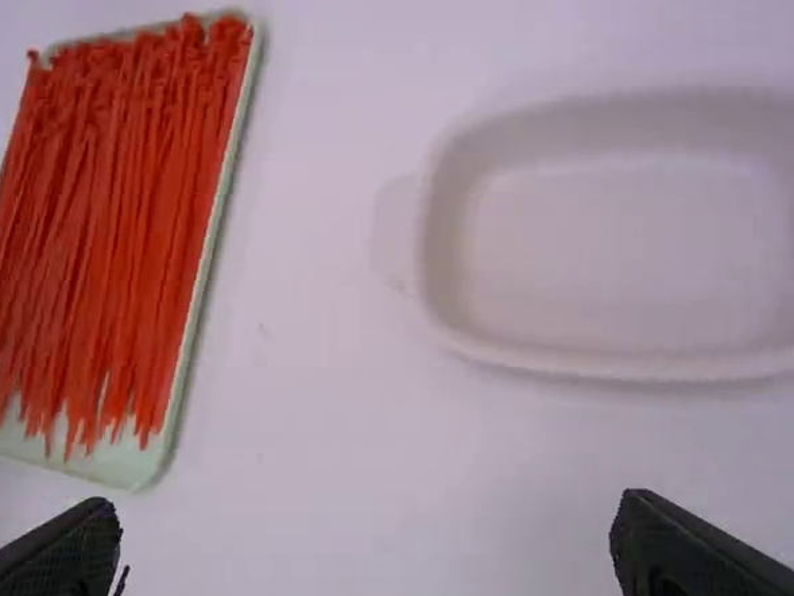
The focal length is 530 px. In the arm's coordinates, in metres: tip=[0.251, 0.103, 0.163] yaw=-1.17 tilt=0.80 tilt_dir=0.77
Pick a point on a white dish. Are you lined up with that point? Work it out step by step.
White dish: pixel (539, 355)
Where the gripper would land if lowered vertically: (505, 493)
Error right in the picture ≈ 0.025 m
Error up in the picture ≈ 0.062 m
Picture right, in the arm's axes = (cos(yaw), sin(yaw)) = (cos(-1.17), sin(-1.17)) = (0.390, -0.921)
Picture up, in the arm's axes = (-sin(yaw), cos(yaw)) = (0.921, 0.390)
Move = error right × picture right + error up × picture up = 0.025 × (0.390, -0.921) + 0.062 × (0.921, 0.390) = (0.067, 0.001) m
Goal = tip + move = (0.251, 0.103) + (0.067, 0.001) = (0.318, 0.104) m
Distance to move = √(0.067² + 0.001²) = 0.067 m
Lined up (within 0.02 m)? 0.067 ≥ 0.02, so no
